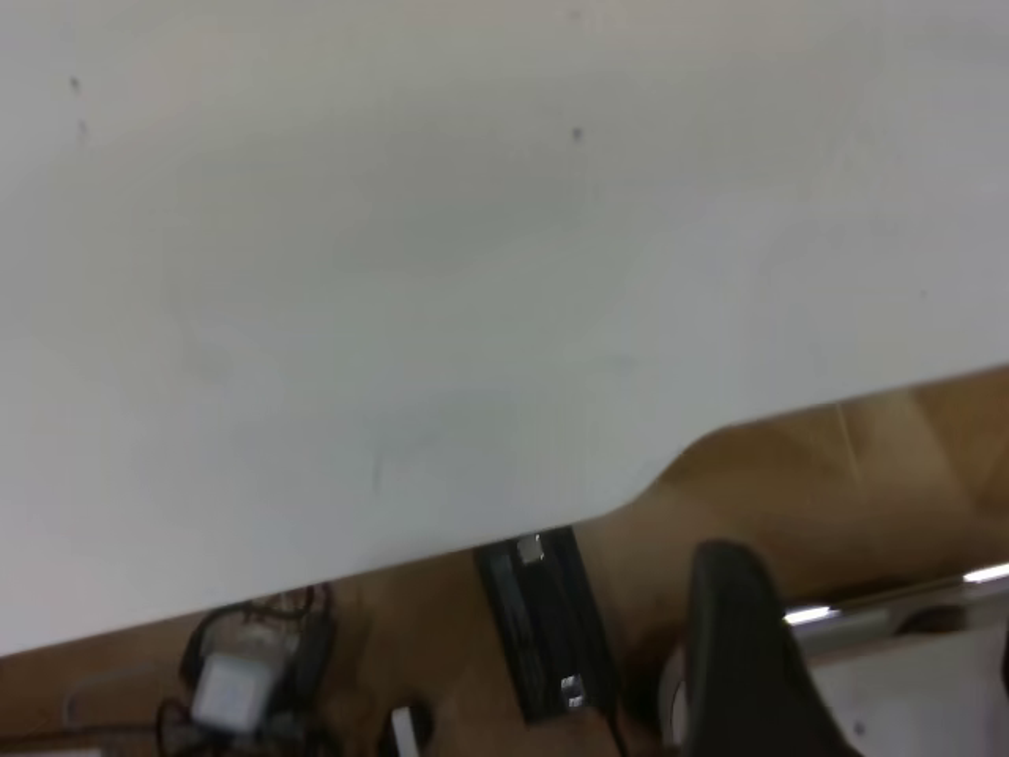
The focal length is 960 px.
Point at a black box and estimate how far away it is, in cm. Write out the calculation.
Pixel: (546, 623)
Endpoints: (503, 645), (600, 615)
Apparent span = √((600 − 503)² + (645 − 615)²) = 102 px
Physical span ≈ 12.9 cm
Distance = focal length × physical span ÷ apparent span = 960 × 12.9 ÷ 102 = 121.4 cm
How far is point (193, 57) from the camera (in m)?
0.422
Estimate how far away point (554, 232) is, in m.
0.413
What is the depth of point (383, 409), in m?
0.404
